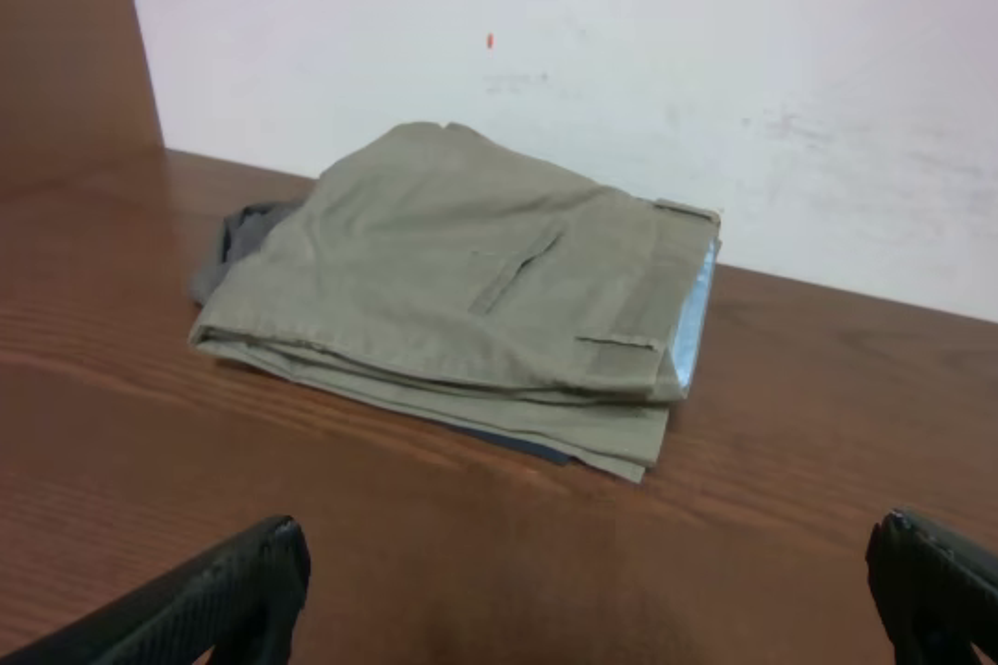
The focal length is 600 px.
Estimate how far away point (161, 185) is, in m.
0.56
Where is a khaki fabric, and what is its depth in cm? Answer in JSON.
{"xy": [464, 287], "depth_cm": 36.8}
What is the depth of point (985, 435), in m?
0.43
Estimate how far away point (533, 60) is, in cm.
53.2
